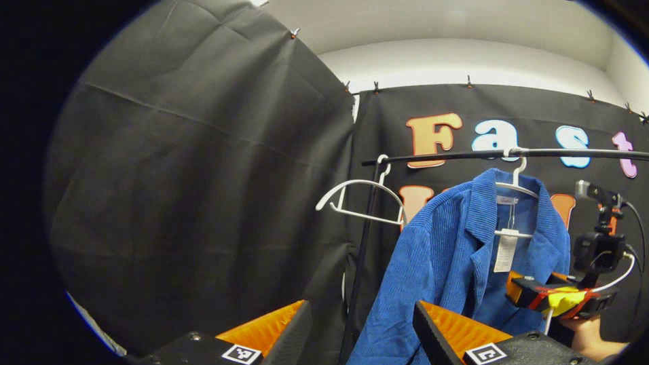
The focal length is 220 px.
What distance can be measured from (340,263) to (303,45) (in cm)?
128.0

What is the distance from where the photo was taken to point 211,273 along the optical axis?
0.53 meters

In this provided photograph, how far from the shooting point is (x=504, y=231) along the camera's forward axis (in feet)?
0.92

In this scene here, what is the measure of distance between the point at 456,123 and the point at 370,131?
1.553 ft

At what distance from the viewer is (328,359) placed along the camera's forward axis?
798 millimetres

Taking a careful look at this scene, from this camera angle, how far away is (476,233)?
256 millimetres

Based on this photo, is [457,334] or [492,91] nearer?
[457,334]

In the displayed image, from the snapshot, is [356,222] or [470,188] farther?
[356,222]

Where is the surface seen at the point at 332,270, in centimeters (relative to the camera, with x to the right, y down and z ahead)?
(2.4, 48.4, 97.9)

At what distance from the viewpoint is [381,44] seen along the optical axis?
6.995 feet

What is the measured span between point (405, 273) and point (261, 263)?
1.867 ft

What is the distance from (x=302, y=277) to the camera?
0.83 metres

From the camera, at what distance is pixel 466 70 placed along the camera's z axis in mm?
1399

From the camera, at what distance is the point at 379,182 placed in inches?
22.72

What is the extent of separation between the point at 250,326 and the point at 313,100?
1033 mm

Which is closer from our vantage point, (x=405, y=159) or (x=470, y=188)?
(x=470, y=188)

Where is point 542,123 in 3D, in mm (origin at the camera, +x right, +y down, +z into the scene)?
(944, -346, 561)
